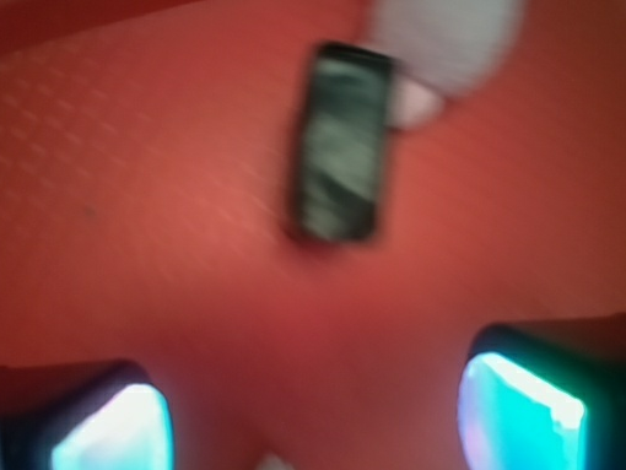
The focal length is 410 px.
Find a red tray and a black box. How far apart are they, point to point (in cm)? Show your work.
Red tray: pixel (131, 188), depth: about 12.1 cm
Black box: pixel (340, 142), depth: about 9.1 cm
Offset across the image: about 6.2 cm
Depth offset = 12.1 - 9.1 = 3.0 cm
Straight-line distance = sqrt(offset across the image^2 + depth offset^2) = sqrt(6.2^2 + 3.0^2) = 6.9 cm
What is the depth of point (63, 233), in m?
0.117
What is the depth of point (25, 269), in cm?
11.5
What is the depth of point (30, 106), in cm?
11.7
